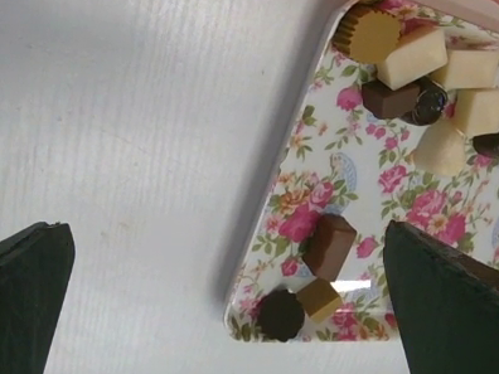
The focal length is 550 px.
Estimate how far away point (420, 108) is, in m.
0.302
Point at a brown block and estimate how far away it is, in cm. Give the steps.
Location: (330, 243)
Edge pixels: (315, 275), (342, 218)
Apparent span = sqrt((342 - 315)**2 + (275 - 218)**2) = 63 px
Actual span ~ 3.7 cm
Distance from the camera = focal length * actual span / apparent span = 550 * 3.7 / 63 = 32.3 cm
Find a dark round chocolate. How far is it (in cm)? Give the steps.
Location: (279, 319)
Edge pixels: (268, 293), (291, 338)
Apparent span = sqrt((291 - 268)**2 + (338 - 293)**2) = 51 px
Actual span ~ 2.9 cm
Distance from the camera = focal length * actual span / apparent span = 550 * 2.9 / 51 = 31.3 cm
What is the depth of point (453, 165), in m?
0.324
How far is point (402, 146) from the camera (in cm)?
32.7
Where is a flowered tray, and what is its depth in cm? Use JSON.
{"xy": [349, 174], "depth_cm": 32.1}
